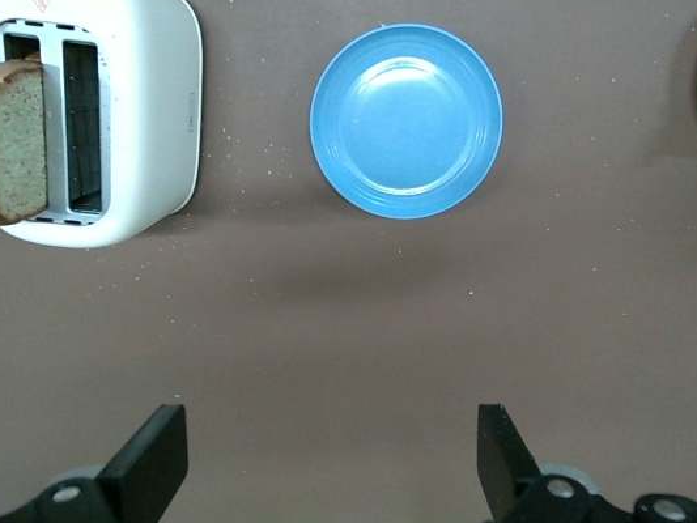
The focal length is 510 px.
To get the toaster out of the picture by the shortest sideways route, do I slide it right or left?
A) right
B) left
B) left
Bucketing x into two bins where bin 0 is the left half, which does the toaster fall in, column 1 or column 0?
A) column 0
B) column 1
A) column 0
